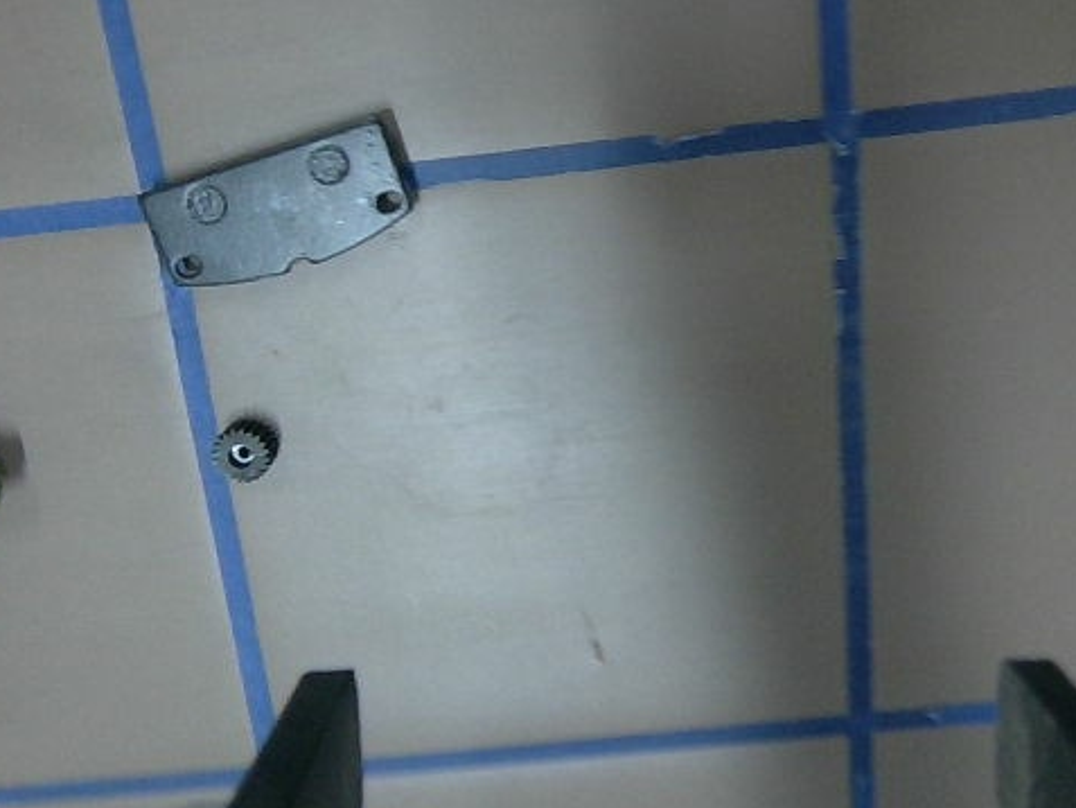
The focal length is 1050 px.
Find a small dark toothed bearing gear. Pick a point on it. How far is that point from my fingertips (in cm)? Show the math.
Where the fingertips would meet: at (671, 684), depth ≈ 16.0 cm
Small dark toothed bearing gear: at (247, 450), depth ≈ 39.1 cm
Ahead = object depth − fingertip depth = 39.1 − 16.0 = 23.1 cm
Right of the fingertips ≈ -14.1 cm
Down from the fingertips ≈ -0.5 cm
Straight-line distance = √(ahead² + right² + down²) = √(23.1² + (-14.1)² + (-0.5)²) = 27.1 cm
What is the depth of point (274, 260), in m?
0.367
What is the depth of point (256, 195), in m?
0.361
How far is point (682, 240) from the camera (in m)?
0.371
